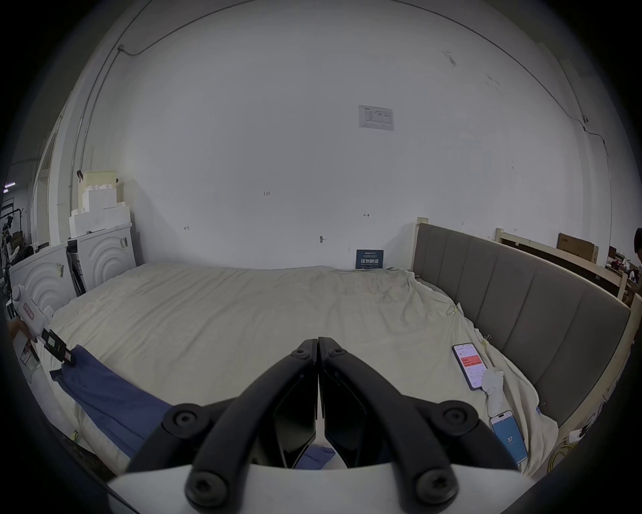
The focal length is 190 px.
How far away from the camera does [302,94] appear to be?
2.967 ft

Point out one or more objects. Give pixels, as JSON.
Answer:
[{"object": "grey padded headboard", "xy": [521, 305]}]

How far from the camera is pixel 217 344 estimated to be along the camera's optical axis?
47.0cm

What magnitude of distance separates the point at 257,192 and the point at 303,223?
0.348 meters

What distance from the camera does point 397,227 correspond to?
44.36 inches

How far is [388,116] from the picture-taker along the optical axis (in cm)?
93.4

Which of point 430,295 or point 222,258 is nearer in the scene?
point 430,295

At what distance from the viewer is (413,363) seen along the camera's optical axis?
408 mm

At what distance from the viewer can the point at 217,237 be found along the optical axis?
1165 millimetres

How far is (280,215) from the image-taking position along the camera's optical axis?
1.123 m

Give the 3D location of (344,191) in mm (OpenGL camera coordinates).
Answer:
(136, 393, -1079)

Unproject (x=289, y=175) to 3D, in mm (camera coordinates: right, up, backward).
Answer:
(-190, 487, -1058)

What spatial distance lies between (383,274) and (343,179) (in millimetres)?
599

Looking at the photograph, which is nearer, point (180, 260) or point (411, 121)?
point (411, 121)

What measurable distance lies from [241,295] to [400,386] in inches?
27.48

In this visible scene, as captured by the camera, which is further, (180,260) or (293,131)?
(180,260)

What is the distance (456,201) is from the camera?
1.066m

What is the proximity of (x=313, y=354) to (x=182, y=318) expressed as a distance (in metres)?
0.707
